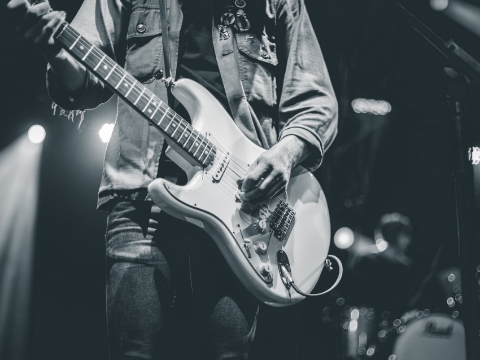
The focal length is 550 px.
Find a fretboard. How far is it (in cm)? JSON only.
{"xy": [137, 95], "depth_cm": 100.2}
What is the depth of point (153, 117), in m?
1.003
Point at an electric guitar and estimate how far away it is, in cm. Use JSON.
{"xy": [217, 187], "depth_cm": 105.0}
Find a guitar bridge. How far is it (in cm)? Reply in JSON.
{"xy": [282, 220], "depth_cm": 112.2}
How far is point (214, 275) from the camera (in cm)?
102.8
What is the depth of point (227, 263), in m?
1.044
